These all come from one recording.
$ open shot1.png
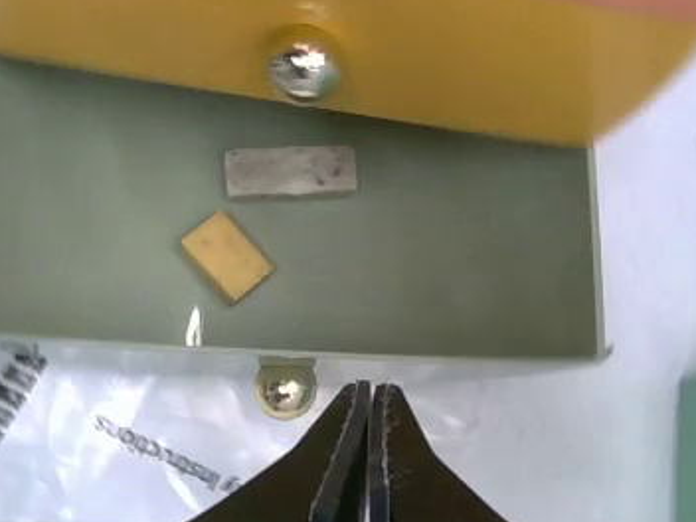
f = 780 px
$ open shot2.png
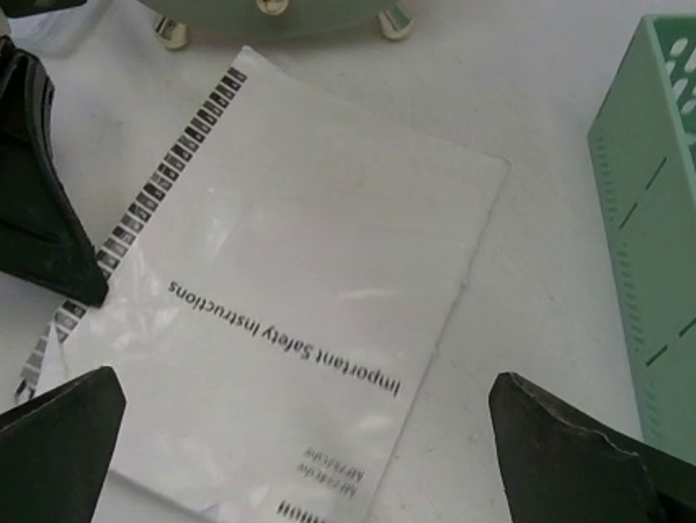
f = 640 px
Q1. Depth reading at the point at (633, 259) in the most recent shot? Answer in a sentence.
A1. The point at (633, 259) in the most recent shot has a depth from the camera of 33 cm.

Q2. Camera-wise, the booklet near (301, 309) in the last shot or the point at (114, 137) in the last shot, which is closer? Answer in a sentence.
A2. The booklet near (301, 309) in the last shot and the point at (114, 137) in the last shot differ in depth, and the closer of them is the booklet near (301, 309) in the last shot.

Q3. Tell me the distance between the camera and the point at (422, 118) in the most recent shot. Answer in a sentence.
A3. The depth of the point at (422, 118) in the most recent shot is 42 cm.

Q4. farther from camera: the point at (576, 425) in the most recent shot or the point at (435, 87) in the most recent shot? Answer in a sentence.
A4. Looking at the point at (576, 425) in the most recent shot and the point at (435, 87) in the most recent shot, the one further back is the point at (435, 87) in the most recent shot.

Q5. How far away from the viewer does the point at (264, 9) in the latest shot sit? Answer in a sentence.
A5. The depth of the point at (264, 9) in the latest shot is 40 cm.

